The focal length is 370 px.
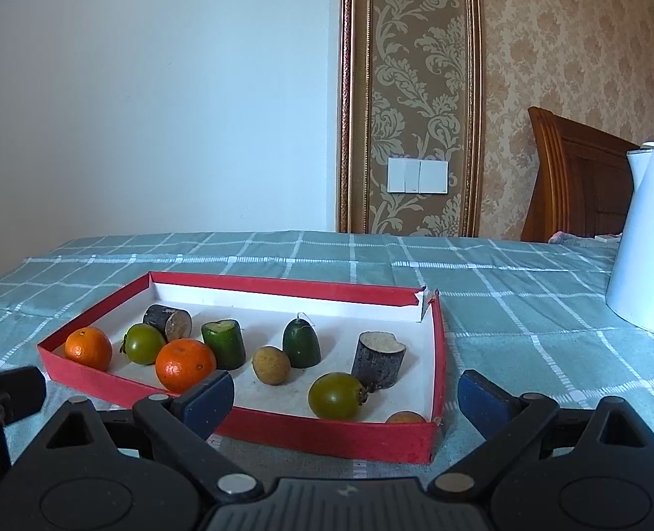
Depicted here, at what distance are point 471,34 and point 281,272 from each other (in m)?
0.857

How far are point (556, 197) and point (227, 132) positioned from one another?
0.934 meters

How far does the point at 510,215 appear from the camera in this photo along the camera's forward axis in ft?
3.512

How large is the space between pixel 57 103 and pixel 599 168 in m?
1.695

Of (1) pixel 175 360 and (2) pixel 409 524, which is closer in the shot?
(2) pixel 409 524

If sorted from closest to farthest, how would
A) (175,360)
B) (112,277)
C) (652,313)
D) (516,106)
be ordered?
(175,360) → (652,313) → (112,277) → (516,106)

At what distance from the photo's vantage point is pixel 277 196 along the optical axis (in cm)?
93.7

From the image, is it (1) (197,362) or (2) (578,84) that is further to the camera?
(2) (578,84)

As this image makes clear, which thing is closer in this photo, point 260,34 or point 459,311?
point 459,311

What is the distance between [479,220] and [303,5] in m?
0.796

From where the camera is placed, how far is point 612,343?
29.9 cm

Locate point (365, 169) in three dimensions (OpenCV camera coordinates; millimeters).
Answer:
(92, -233, 875)

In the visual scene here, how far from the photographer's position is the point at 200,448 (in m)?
0.065

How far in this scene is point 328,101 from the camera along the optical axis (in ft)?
2.895

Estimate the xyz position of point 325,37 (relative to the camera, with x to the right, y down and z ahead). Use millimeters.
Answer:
(-11, -592, 833)

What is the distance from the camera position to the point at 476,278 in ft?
1.559

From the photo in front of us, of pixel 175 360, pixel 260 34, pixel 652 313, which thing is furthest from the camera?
pixel 260 34

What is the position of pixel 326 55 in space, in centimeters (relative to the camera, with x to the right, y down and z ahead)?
(-0.8, -54.5, 85.1)

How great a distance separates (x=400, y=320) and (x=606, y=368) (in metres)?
0.210

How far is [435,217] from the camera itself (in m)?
0.958

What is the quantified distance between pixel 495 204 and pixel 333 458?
3.416 feet

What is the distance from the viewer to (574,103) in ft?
3.329

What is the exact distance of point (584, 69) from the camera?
984 millimetres
